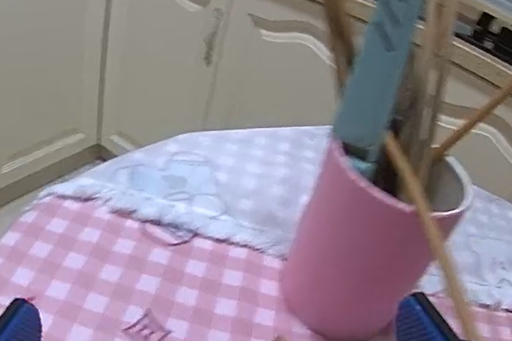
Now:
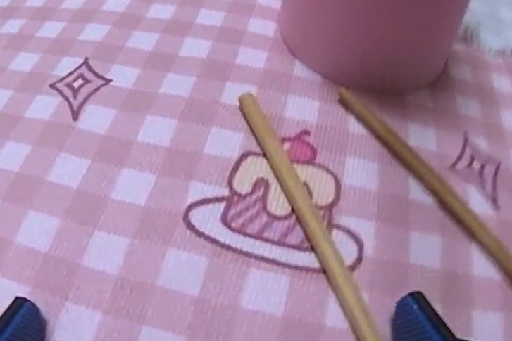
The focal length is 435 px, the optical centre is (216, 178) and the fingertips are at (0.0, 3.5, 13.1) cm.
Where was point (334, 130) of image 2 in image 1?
out of view
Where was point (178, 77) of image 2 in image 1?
[217, 332]
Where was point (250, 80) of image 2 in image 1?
[266, 336]
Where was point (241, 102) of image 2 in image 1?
out of view
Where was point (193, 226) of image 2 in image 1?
out of view
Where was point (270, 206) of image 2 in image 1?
out of view
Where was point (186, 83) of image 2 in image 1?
[223, 338]
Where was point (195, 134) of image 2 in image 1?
out of view
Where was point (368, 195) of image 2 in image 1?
out of view
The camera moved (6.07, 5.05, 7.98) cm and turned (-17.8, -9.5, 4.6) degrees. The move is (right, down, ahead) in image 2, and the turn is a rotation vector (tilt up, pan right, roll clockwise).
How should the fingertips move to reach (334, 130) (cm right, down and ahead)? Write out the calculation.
Match in image 1: out of view, so can't triangulate
Depth by eye ≈ 15.5 cm
Right of the camera = (x - centre x) * depth / focal length = (334 - 216) * 15.5 / 435 = 4.2 cm
Down from the camera = (y - centre y) * depth / focal length = (130 - 178) * 15.5 / 435 = -1.7 cm
Offset = (right, down, depth) - fingertips = (4.2, -1.7, 15.5) - (0.0, 3.5, 13.1) = (4.2, -5.2, 2.4) cm
Would the fingertips close on that exact spot? no
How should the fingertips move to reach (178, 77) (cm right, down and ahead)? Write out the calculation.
Match in image 1: (217, 332)
Lens distortion: small
With the camera's turn undone = (217, 332) rotated by (17.8, 9.5, -4.6) degrees = (295, 189)
Disparity in x = 295 - 178 = 117 px
Pixels from centre = 295 - 216 = 79 px
Depth = (focal length * move right - pixels from centre * move ahead) / disparity = (435 * 6.07 - 79 * 7.98) / 117 = (2640.45 - 630.42) / 117 = 2010.03 / 117 = 17.2 cm
Right of the camera = (x - centre x) * depth / focal length = (178 - 216) * 17.2 / 435 = -1.5 cm
Down from the camera = (y - centre y) * depth / focal length = (77 - 178) * 17.2 / 435 = -4.0 cm
Offset = (right, down, depth) - fingertips = (-1.5, -4.0, 17.2) - (0.0, 3.5, 13.1) = (-1.5, -7.5, 4.1) cm
Would the fingertips close on that exact spot? no
